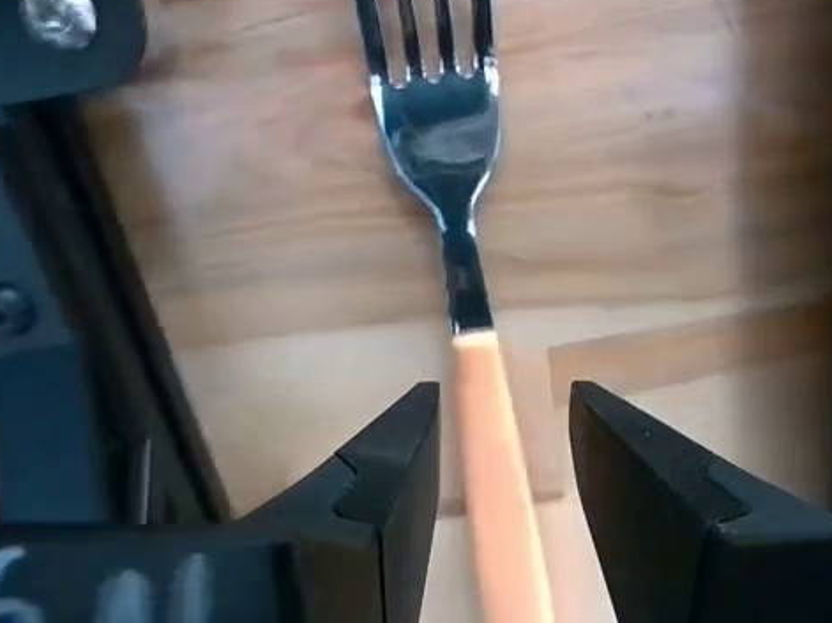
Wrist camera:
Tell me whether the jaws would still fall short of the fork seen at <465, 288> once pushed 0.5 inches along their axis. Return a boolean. true
